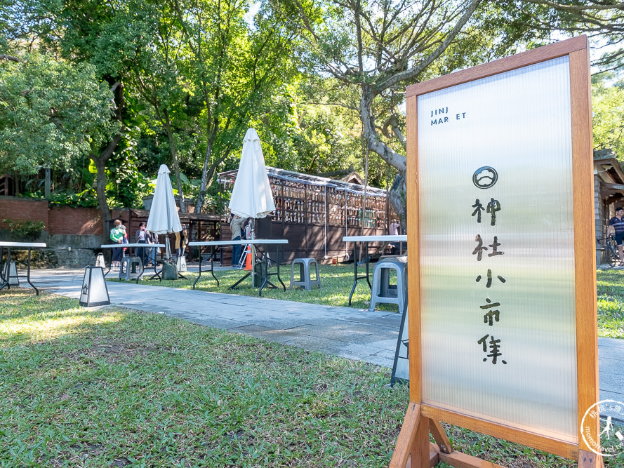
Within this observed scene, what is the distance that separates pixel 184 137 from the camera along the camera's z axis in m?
19.7

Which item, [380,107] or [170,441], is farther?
[380,107]

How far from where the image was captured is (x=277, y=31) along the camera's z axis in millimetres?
15351

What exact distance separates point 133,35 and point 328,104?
714 cm

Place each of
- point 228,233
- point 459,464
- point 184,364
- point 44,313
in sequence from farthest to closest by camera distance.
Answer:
point 228,233 → point 44,313 → point 184,364 → point 459,464

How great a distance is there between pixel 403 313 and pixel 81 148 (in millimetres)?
13090

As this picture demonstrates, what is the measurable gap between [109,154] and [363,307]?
539 inches

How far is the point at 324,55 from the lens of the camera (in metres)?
12.0

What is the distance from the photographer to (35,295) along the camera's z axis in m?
6.77

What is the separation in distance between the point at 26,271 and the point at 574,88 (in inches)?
618

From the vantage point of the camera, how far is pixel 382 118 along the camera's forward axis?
16.4 m

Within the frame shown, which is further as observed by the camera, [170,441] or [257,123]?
[257,123]

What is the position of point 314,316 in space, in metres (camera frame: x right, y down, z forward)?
(0.02, 0.93, 4.91)

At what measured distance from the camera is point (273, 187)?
14326 millimetres

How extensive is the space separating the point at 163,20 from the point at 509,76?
16.3 m

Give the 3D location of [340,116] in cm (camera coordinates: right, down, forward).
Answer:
(142, -582, 2162)

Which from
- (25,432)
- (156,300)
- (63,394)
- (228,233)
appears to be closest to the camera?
(25,432)

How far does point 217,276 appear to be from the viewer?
10.4 metres

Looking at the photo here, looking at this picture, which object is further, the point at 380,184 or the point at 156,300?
the point at 380,184

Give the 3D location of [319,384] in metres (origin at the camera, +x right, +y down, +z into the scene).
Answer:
(0.05, 0.90, 2.60)

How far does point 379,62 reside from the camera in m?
12.7

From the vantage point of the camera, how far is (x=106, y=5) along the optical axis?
1473cm

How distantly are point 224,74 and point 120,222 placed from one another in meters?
6.53
